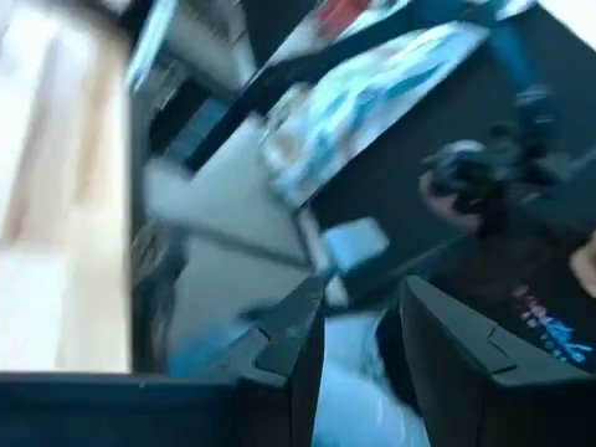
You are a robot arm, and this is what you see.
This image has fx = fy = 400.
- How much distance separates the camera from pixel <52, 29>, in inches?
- 18.8 inches.
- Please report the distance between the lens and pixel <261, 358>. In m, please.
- 0.063 meters.
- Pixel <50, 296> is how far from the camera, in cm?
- 30.0 centimeters.
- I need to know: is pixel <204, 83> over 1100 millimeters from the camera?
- Nope.
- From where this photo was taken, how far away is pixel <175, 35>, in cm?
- 67.7 centimeters.
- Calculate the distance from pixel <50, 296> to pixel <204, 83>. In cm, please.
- 51.3 centimeters.
